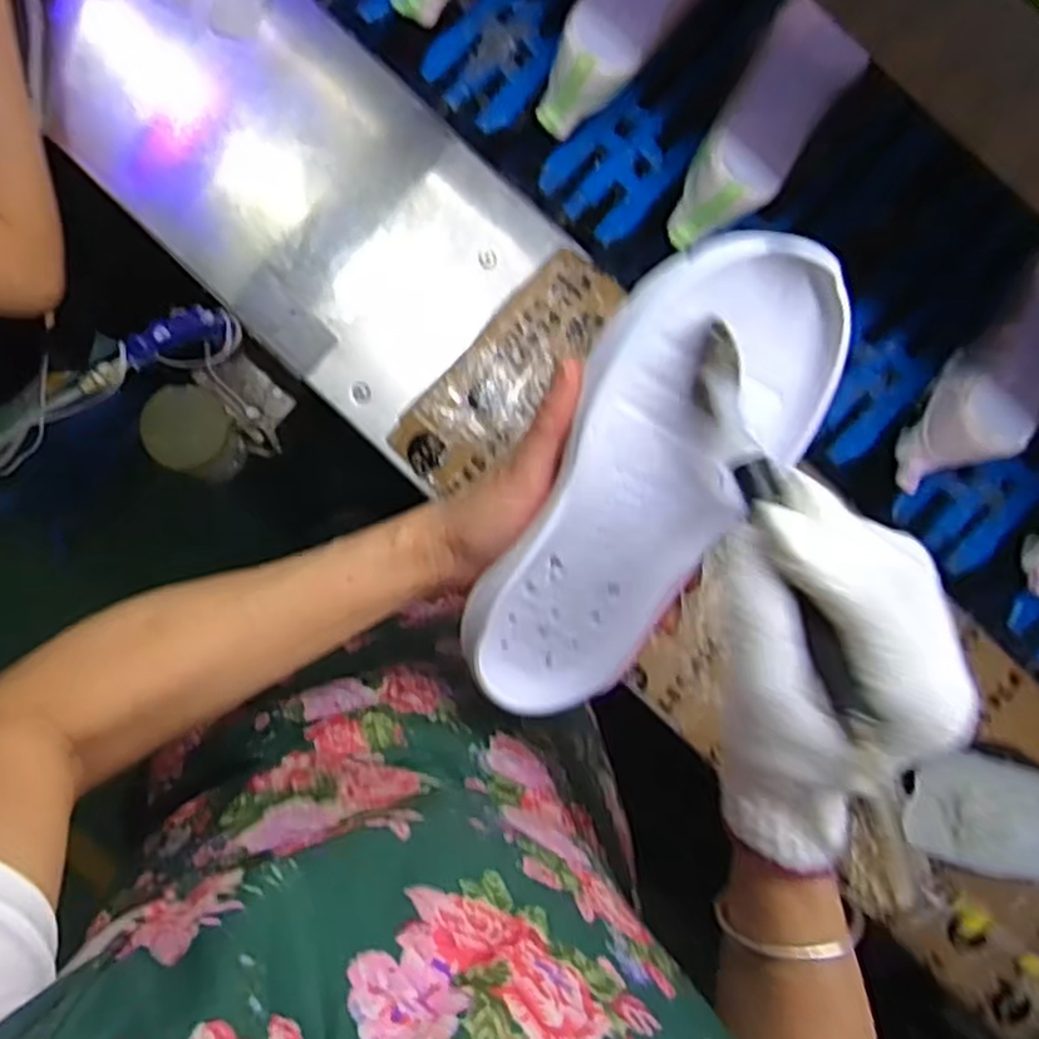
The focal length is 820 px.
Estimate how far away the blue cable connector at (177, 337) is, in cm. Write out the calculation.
Endpoints: (120, 346), (236, 329)
Real span ≈ 8.8 cm
Span in the image = √((236 - 120)² + (346 - 329)²) = 117 px
Distance = focal length × real span / span in the image = 820 × 8.8 / 117 = 61.7 cm
